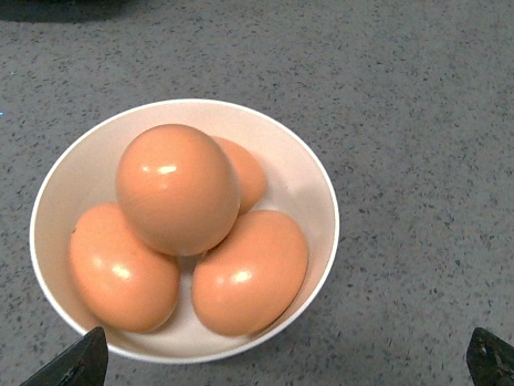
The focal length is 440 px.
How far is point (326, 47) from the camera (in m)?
0.291
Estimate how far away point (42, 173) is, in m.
0.234
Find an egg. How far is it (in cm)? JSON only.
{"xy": [127, 282], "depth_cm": 16.0}
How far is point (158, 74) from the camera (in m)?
0.273
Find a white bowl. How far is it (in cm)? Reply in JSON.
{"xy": [79, 183], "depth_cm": 18.5}
